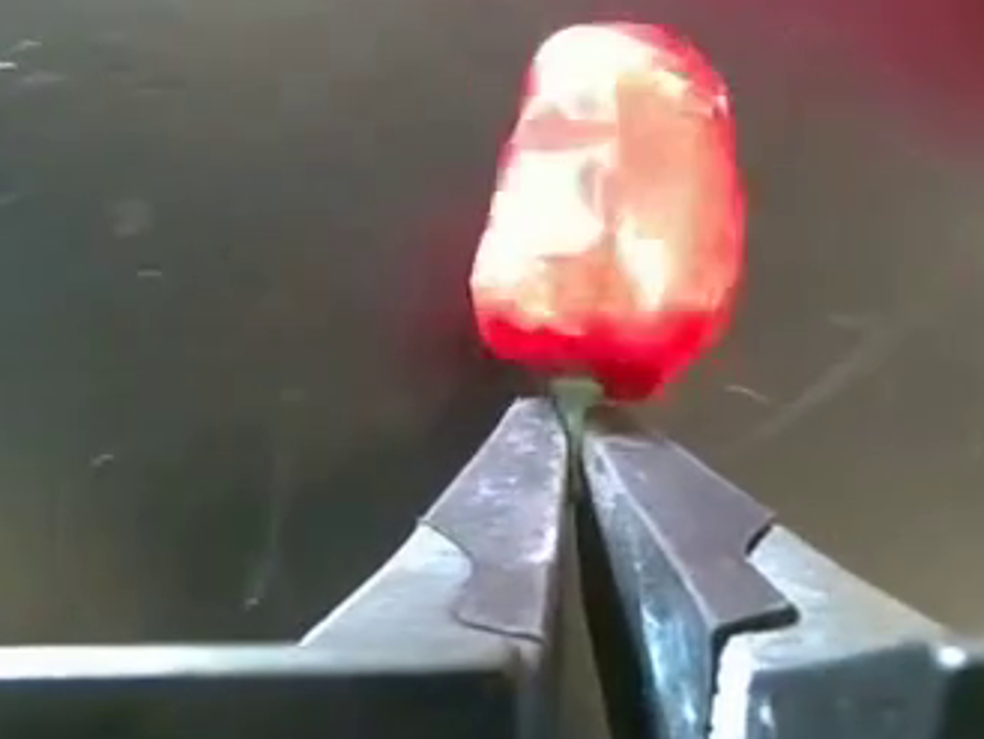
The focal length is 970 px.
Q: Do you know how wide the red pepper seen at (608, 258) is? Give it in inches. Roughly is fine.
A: 1 inch
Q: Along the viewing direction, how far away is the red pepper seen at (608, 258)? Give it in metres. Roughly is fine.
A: 0.10 metres
